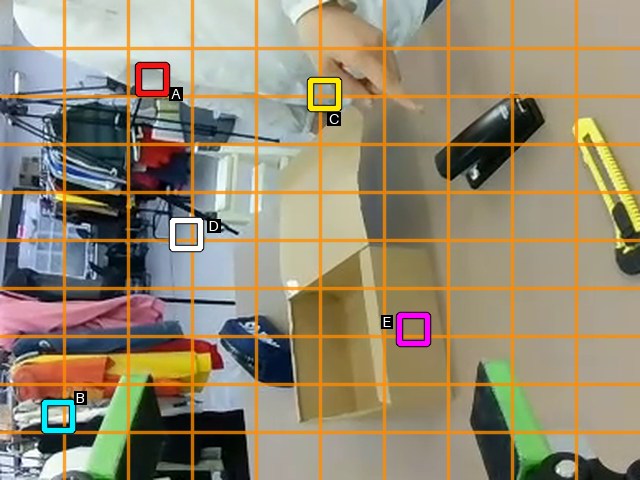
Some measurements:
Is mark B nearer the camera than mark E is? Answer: nope
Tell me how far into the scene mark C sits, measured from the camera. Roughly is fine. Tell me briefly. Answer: Along the camera's viewing axis, mark C is 95 cm out.
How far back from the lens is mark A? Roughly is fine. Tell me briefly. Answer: Mark A is at a depth of 90 cm.
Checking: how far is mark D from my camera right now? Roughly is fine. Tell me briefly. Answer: From the viewpoint of this photo, mark D is 496 cm away.
